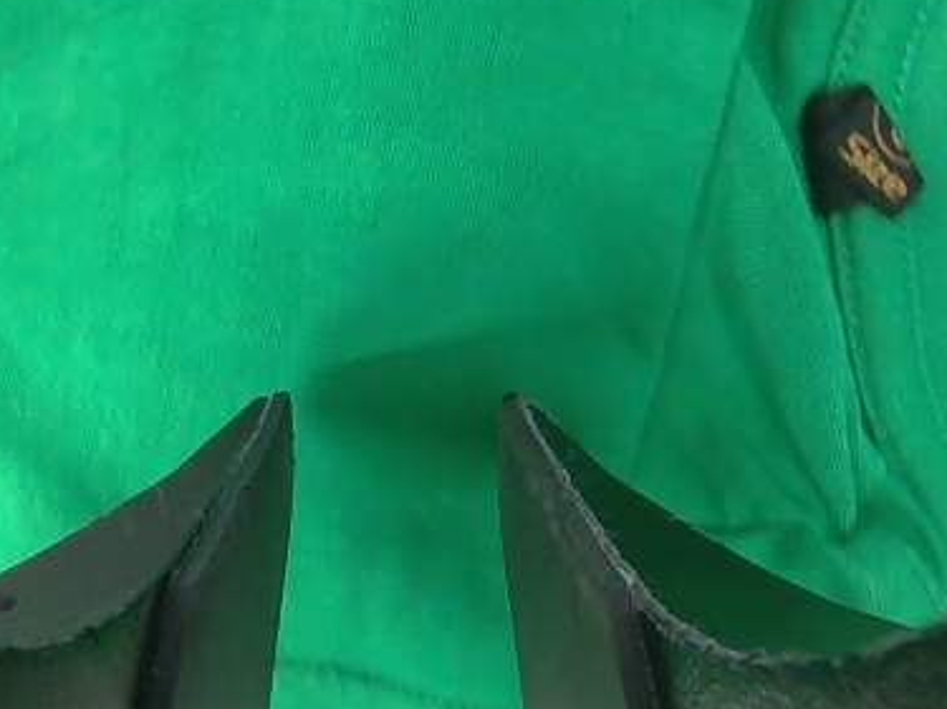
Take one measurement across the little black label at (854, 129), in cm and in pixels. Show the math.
Physical size: about 1.7 cm
Opposite edges: (846, 86), (870, 207)
Apparent size = sqrt((870 - 846)^2 + (207 - 86)^2) = 123 px
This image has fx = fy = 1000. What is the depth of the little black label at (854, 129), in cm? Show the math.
Depth = focal length * physical size / apparent size = 1000 * 1.7 / 123 = 13.8 cm
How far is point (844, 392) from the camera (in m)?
0.130
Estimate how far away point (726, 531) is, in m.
0.144
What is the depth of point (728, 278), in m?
0.131
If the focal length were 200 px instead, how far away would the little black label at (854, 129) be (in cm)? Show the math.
Depth = focal length * physical size / apparent size = 200 * 1.7 / 123 = 2.8 cm
